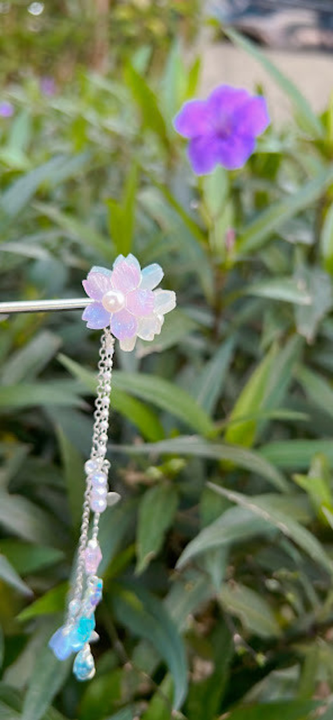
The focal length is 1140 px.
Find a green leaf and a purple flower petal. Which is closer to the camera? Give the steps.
Green leaf: pixel (211, 453), depth ≈ 48.0 cm
Purple flower petal: pixel (225, 102), depth ≈ 55.1 cm
Comparison: 48.0 < 55.1
Closer: green leaf
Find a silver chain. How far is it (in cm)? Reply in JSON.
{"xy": [96, 455], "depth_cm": 34.2}
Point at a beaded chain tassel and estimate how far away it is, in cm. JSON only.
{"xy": [127, 323], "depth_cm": 32.5}
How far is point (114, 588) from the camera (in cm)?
48.7
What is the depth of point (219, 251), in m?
0.576
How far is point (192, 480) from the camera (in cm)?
51.2
